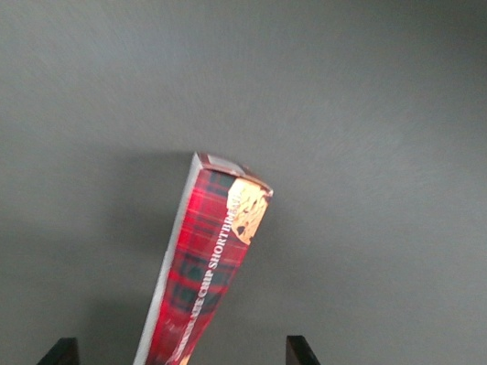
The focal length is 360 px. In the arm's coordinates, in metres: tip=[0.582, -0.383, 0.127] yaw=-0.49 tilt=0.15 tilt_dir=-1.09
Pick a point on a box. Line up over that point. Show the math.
Box: at (208, 274)
Going straight down, the gripper lands at: (175, 300)
Error right in the image ≈ 0.019 m
Error up in the image ≈ 0.016 m
Image right, in the arm's axes = (cos(yaw), sin(yaw)) = (cos(-0.49), sin(-0.49)) = (0.882, -0.471)
Image up, in the arm's axes = (-sin(yaw), cos(yaw)) = (0.471, 0.882)
Move = error right × image right + error up × image up = 0.019 × (0.882, -0.471) + 0.016 × (0.471, 0.882) = (0.024, 0.005) m
Goal = tip + move = (0.582, -0.383) + (0.024, 0.005) = (0.606, -0.378) m
Length of the move = √(0.024² + 0.005²) = 0.025 m
Lined up already (within 0.02 m)? 0.025 ≥ 0.02, so no
